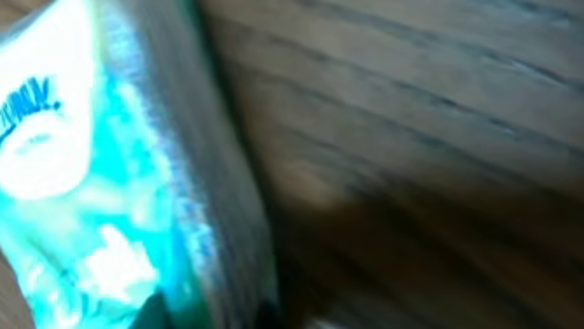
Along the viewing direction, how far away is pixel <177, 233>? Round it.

roughly 8 centimetres

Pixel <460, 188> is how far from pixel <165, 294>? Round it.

roughly 4 centimetres

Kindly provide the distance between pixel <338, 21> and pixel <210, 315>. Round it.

roughly 5 centimetres

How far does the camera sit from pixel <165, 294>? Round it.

roughly 8 centimetres

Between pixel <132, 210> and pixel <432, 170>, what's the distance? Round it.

roughly 4 centimetres

